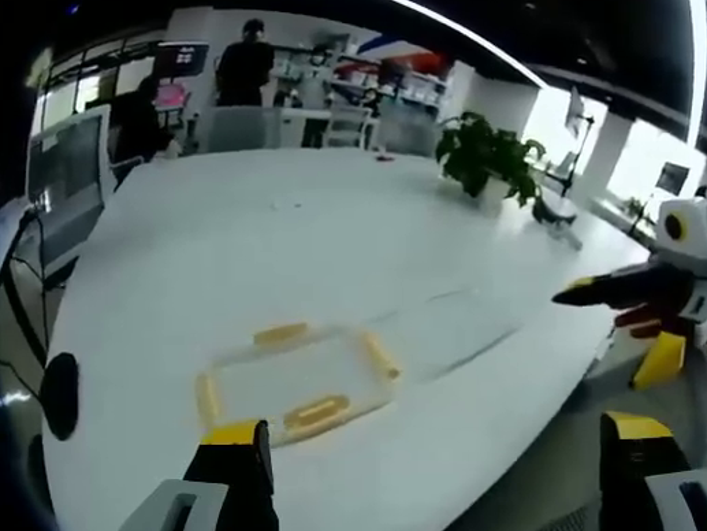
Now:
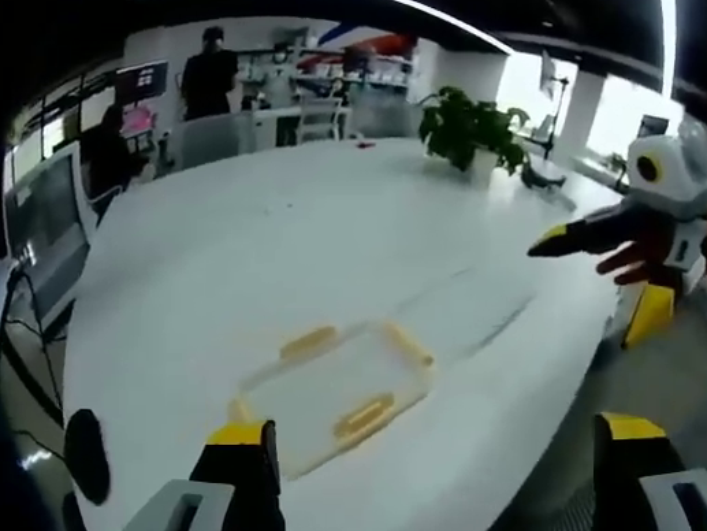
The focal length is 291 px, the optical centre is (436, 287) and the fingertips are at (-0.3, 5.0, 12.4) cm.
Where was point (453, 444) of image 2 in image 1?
[402, 457]
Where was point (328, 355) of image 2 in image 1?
[299, 351]
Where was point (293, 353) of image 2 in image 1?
[265, 342]
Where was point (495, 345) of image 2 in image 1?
[466, 369]
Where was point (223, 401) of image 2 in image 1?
[193, 373]
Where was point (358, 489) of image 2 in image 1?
[300, 480]
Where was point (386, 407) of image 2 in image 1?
[340, 408]
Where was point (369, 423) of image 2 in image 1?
[322, 420]
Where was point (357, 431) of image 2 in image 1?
[308, 425]
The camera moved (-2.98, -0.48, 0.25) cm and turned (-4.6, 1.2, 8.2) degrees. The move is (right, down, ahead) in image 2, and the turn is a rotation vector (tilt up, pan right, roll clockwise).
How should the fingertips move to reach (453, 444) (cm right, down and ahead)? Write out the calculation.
In image 1: (402, 457)
Lens distortion: too large to triangulate
Estimated depth ≈ 23.2 cm
Right of the camera ≈ 1.5 cm
Down from the camera ≈ 13.9 cm
From the fingertips = (right, down, depth) − fingertips = (1.5, 13.9, 23.2) − (-0.3, 5.0, 12.4) = (1.8, 8.9, 10.8) cm
Between the fingers? no
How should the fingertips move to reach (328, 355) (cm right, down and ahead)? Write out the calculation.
In image 1: (299, 351)
Lens distortion: too large to triangulate
Estimated depth ≈ 28.2 cm
Right of the camera ≈ -11.2 cm
Down from the camera ≈ 7.0 cm
From the fingertips = (right, down, depth) − fingertips = (-11.2, 7.0, 28.2) − (-0.3, 5.0, 12.4) = (-10.9, 2.0, 15.8) cm
Between the fingers? no
